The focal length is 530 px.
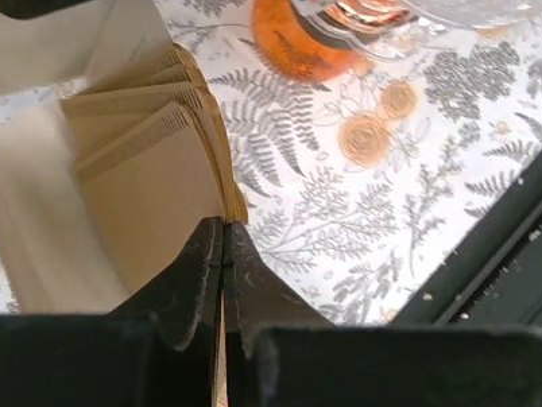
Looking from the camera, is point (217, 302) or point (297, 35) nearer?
point (217, 302)

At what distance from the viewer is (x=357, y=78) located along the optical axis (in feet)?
1.317

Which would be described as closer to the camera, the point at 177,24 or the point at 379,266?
the point at 177,24

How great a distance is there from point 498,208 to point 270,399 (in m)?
0.442

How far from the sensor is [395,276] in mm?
420

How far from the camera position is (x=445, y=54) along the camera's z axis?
1.364ft

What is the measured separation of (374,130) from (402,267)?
0.109 meters

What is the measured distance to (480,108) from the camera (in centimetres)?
42.6

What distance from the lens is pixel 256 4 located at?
37.6 cm

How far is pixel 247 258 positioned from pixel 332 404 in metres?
0.080

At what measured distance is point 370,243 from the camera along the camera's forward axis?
413mm

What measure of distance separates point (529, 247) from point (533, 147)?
3.18 inches

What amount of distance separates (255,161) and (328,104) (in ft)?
0.231

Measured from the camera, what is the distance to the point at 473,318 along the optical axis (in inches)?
17.19

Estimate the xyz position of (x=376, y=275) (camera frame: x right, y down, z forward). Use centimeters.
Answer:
(8.0, 5.5, 41.6)

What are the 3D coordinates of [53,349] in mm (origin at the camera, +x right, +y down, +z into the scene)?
(-14, 9, 32)

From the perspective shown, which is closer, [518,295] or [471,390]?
[471,390]

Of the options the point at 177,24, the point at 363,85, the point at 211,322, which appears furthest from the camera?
the point at 363,85

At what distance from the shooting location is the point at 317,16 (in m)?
0.287

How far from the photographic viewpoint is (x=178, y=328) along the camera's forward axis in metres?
0.075

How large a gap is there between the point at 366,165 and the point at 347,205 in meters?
0.034

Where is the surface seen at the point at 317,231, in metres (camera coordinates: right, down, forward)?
(0.034, 0.020, 0.403)

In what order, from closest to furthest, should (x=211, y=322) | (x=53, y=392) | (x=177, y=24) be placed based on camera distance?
(x=53, y=392)
(x=211, y=322)
(x=177, y=24)
